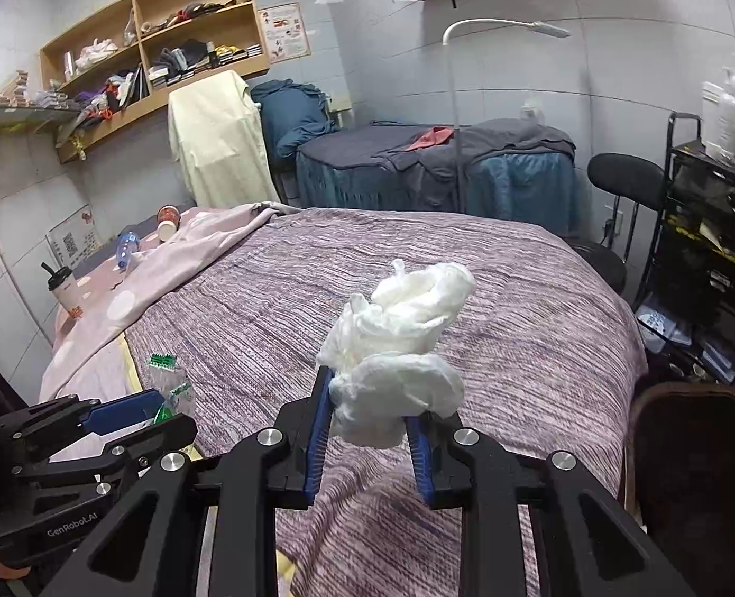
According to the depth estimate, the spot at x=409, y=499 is 16 cm from the camera.
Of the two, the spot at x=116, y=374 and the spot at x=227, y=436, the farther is the spot at x=116, y=374.
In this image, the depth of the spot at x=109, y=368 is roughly 37 cm.
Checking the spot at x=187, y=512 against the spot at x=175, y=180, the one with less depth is the spot at x=187, y=512.
